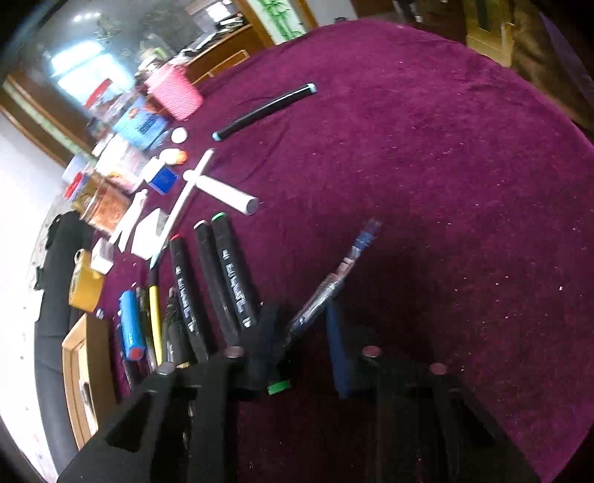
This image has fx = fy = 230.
Where along the depth axis is the point at (x=188, y=226), counting from the camera (inches)? Roughly is fine. Roughly 9 inches from the viewpoint.
Does the point at (x=279, y=198) appear deeper in the image than the point at (x=167, y=109)? Reply YES or NO. NO
Give me the range from the camera to the point at (x=296, y=120). Answer in inches. Roughly is fine. Its depth is about 9 inches.
I'd like the distance from the camera to the point at (x=270, y=315). Answer in inches. Roughly is fine. About 4 inches.
Distance of the point at (x=402, y=198) from the lens (inches)? Roughly is fine. Close to 5 inches.
Where along the depth axis is the point at (x=315, y=209), counting from the camera (inches)? Roughly is fine. Looks like 6 inches.
Report the point-to-point distance between the point at (x=188, y=226) and the point at (x=402, y=198). Answer in inches. Roughly is fine. I'd say 8 inches.
